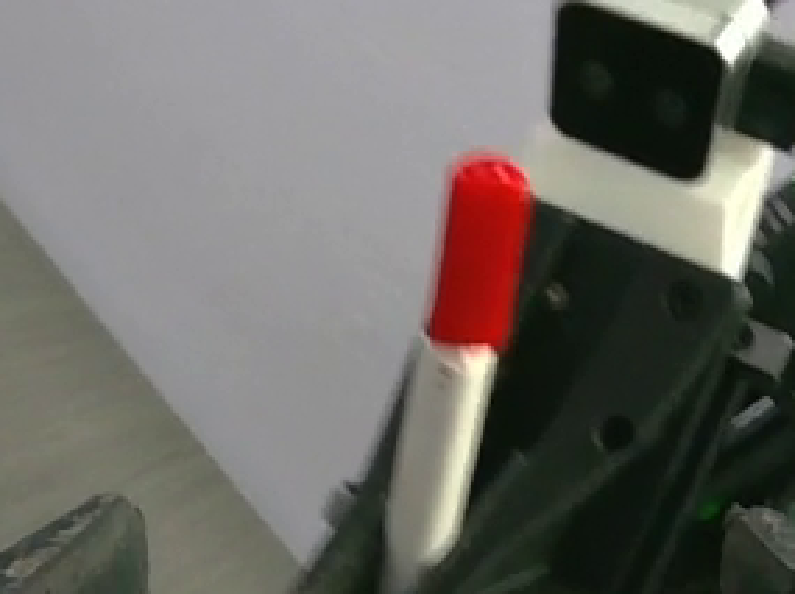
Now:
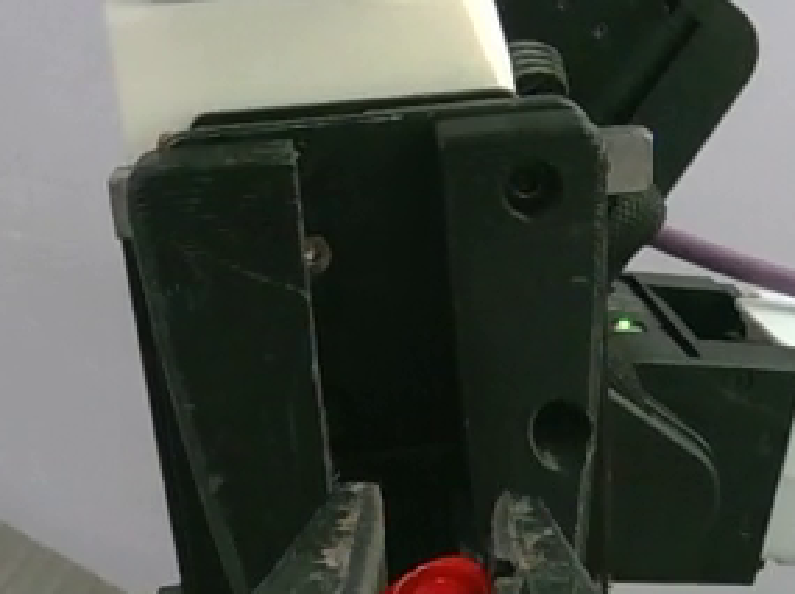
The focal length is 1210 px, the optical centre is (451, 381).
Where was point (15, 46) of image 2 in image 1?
[397, 173]
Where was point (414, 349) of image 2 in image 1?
moved
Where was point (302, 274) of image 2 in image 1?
moved
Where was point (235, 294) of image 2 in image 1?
moved
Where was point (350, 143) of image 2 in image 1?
moved
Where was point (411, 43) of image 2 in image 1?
moved
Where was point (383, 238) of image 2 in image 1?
moved
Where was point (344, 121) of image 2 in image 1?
moved
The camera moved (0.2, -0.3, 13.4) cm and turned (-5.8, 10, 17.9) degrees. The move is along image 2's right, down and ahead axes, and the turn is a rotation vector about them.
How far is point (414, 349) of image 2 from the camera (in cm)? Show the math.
In image 1: it moved, so can't triangulate
Depth by eye ≈ 16.4 cm
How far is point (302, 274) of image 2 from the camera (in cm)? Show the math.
In image 1: it moved, so can't triangulate
Depth by eye ≈ 15.7 cm
